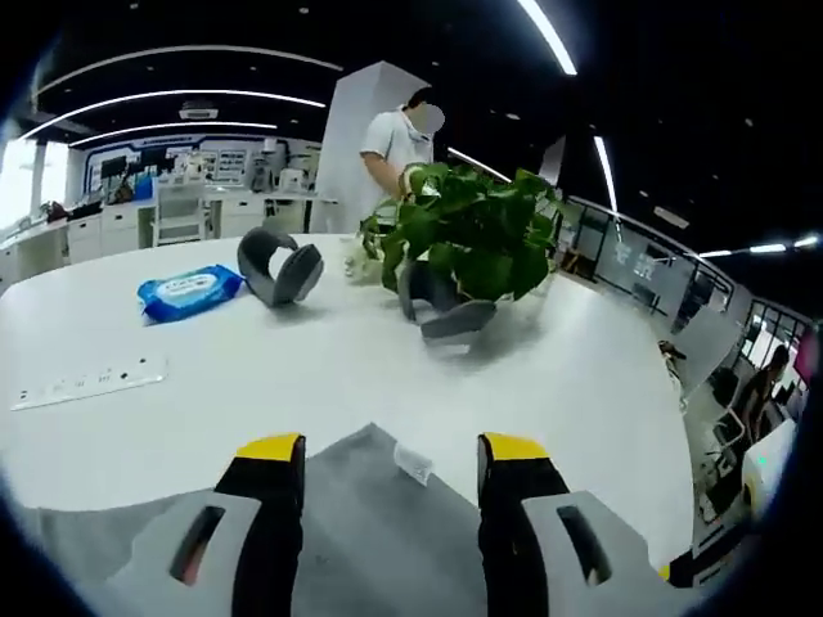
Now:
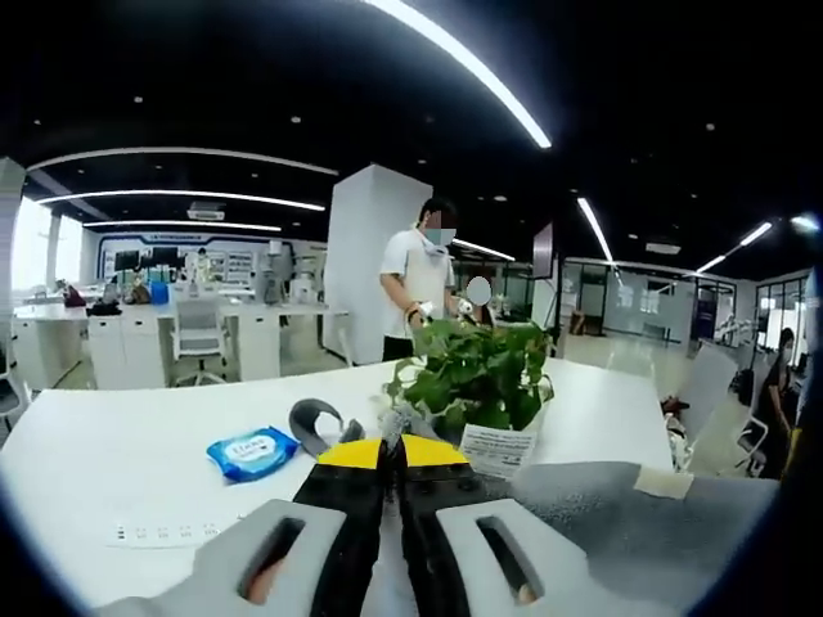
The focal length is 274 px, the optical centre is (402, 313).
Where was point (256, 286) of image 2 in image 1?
[245, 177]
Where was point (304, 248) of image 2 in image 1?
[299, 147]
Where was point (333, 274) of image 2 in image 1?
[326, 169]
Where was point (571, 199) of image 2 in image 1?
[587, 135]
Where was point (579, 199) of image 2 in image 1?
[595, 138]
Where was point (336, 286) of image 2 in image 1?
[327, 179]
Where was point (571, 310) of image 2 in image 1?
[566, 247]
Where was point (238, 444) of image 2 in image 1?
[173, 282]
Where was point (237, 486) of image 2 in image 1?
[161, 325]
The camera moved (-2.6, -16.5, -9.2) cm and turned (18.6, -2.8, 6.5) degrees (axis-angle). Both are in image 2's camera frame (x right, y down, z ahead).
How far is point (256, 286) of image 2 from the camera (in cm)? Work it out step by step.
In image 1: (245, 177)
Lens distortion: too large to triangulate
Depth ~ 303.5 cm
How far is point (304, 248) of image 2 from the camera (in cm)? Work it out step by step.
In image 1: (299, 147)
Lens distortion: too large to triangulate
Depth ~ 570.1 cm
